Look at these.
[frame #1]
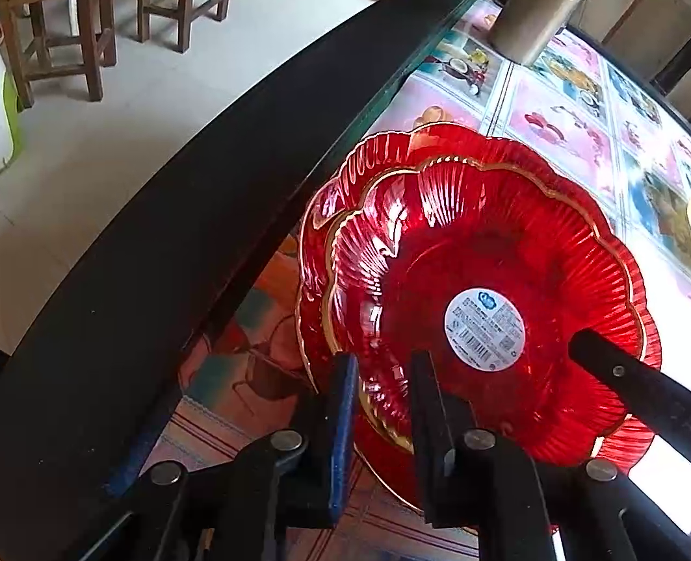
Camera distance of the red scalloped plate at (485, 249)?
Along the camera's viewing axis, the red scalloped plate at (485, 249) is 19.9 cm out.
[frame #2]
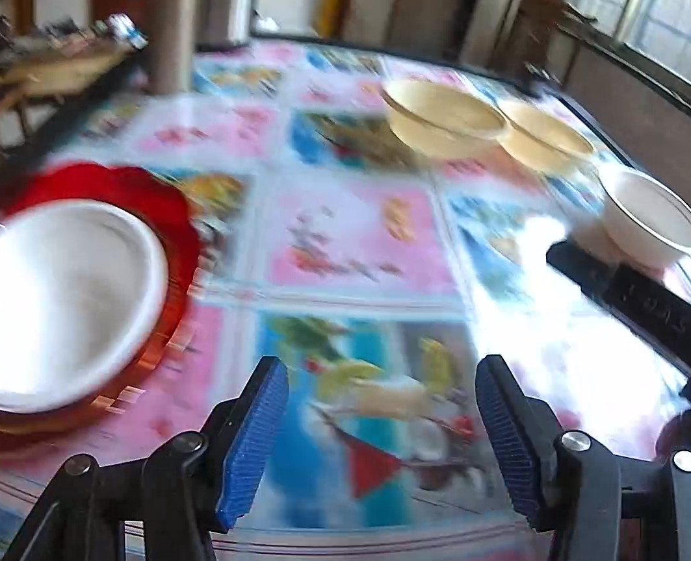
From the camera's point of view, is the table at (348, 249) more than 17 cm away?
Yes
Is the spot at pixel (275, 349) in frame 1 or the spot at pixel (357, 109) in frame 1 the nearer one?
Of the spot at pixel (275, 349) in frame 1 and the spot at pixel (357, 109) in frame 1, the camera is closer to the spot at pixel (275, 349) in frame 1.
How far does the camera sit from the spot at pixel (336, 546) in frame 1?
In camera coordinates, the spot at pixel (336, 546) in frame 1 has a depth of 13.5 cm.
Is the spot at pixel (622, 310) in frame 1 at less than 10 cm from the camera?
No
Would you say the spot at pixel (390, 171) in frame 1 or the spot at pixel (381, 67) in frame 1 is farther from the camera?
Measured from the camera, the farther of the spot at pixel (390, 171) in frame 1 and the spot at pixel (381, 67) in frame 1 is the spot at pixel (381, 67) in frame 1.
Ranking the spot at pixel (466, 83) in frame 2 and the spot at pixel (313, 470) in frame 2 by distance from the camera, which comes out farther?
Checking the spot at pixel (466, 83) in frame 2 against the spot at pixel (313, 470) in frame 2, the farther from the camera turns out to be the spot at pixel (466, 83) in frame 2.
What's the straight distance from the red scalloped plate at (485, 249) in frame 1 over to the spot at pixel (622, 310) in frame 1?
The straight-line distance between the red scalloped plate at (485, 249) in frame 1 and the spot at pixel (622, 310) in frame 1 is 8.8 cm.
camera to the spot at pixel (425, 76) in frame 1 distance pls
The camera sees the spot at pixel (425, 76) in frame 1 at a depth of 28.4 cm.
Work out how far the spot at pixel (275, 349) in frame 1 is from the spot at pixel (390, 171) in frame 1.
The vector from the spot at pixel (275, 349) in frame 1 to the spot at pixel (390, 171) in frame 1 has a length of 9.3 cm.
